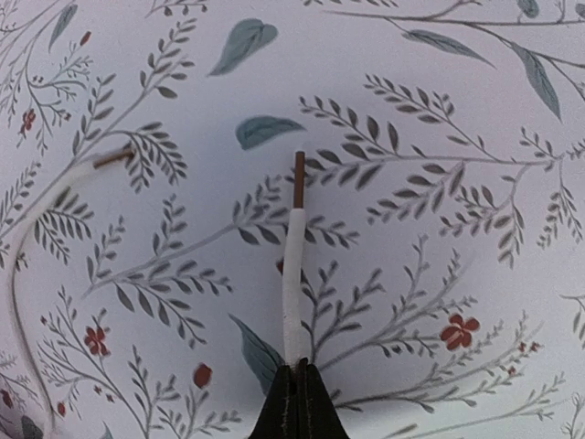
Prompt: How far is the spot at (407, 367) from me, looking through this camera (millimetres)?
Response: About 94 millimetres from the camera.

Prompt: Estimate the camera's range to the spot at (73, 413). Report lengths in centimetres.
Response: Depth: 9.9 centimetres.

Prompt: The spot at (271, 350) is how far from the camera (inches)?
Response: I'd estimate 3.8 inches.

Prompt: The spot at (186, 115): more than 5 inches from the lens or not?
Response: Nope.

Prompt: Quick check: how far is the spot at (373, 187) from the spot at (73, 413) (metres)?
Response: About 0.162 metres.

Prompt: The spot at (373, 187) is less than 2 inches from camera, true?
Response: Nope.

